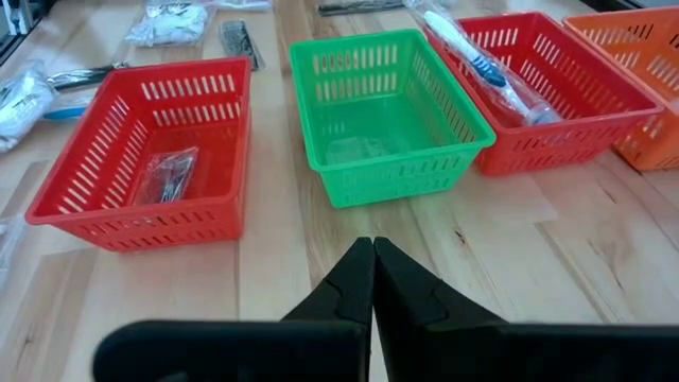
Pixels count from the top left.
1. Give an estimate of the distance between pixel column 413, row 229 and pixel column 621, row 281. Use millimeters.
about 125 millimeters
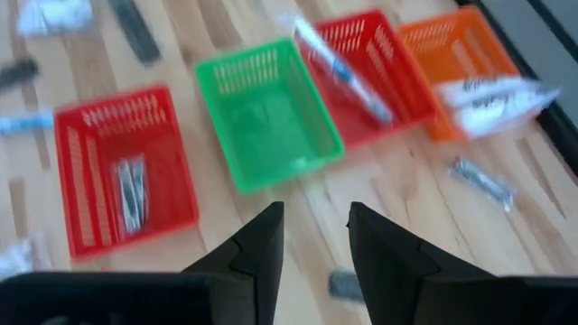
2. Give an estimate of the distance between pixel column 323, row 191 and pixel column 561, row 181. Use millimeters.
about 297 millimeters
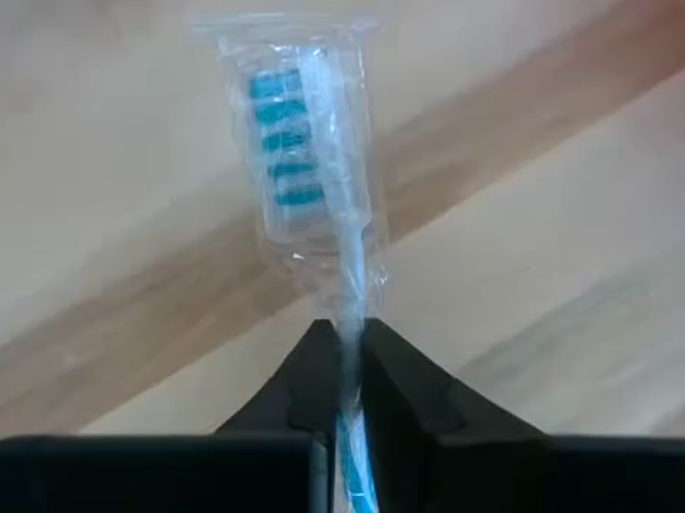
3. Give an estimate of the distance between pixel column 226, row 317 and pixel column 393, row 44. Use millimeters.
about 87 millimeters
